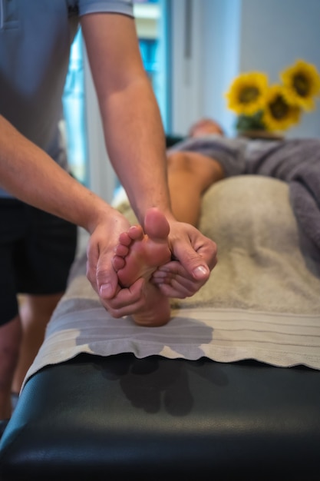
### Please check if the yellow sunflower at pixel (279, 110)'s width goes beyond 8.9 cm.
Yes.

